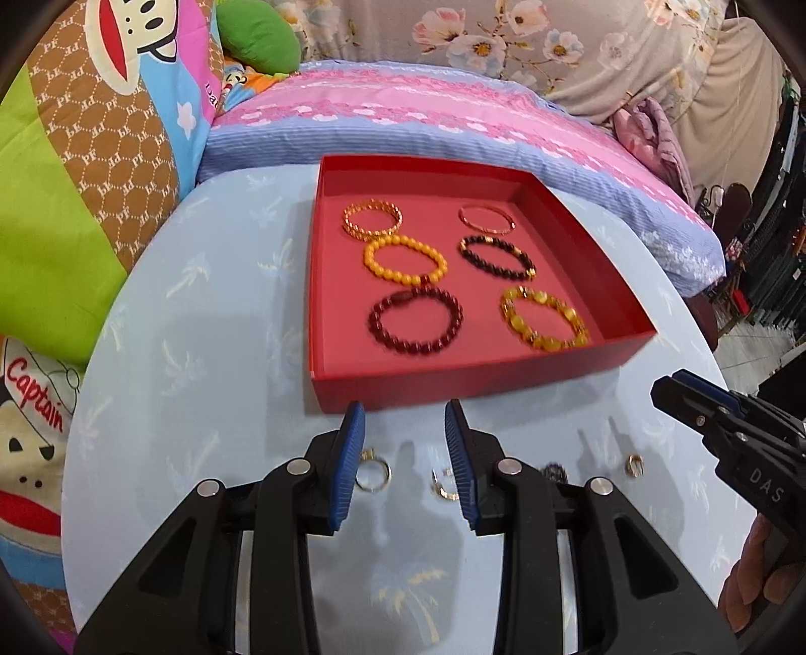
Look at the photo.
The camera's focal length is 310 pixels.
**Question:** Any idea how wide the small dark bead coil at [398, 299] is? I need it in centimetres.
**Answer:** 6.8 cm

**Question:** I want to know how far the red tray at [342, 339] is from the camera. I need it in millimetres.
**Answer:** 202 mm

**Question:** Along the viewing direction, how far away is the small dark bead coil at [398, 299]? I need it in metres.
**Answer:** 0.223 m

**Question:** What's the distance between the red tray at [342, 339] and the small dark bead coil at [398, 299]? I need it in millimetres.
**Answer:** 51 mm

